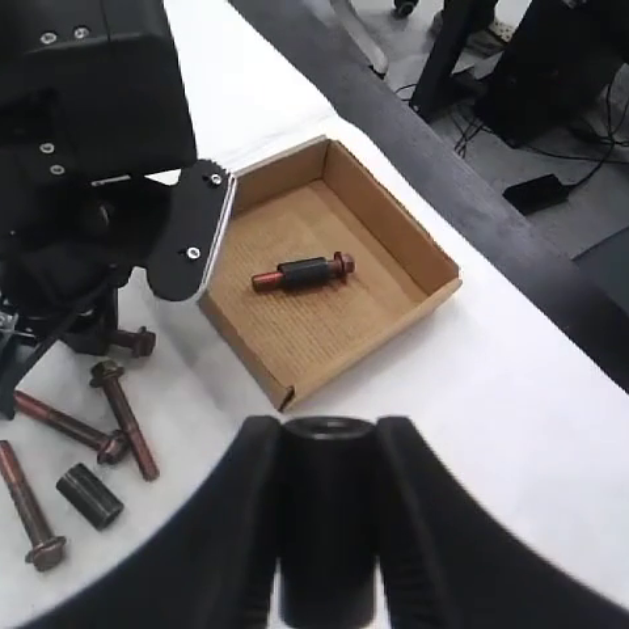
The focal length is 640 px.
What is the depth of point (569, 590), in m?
0.066
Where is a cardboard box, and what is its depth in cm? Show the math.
Position in the image: (392, 223)
Endpoints: (218, 333), (395, 199)
Span in the image = sqrt((395 - 218)^2 + (333 - 199)^2) = 222 px
Real span: about 16.2 cm
Distance = focal length * real span / span in the image = 640 * 16.2 / 222 = 46.7 cm
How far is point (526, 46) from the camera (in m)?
1.523
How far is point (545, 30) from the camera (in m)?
1.472
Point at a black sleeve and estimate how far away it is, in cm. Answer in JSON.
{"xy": [89, 495], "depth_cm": 34.3}
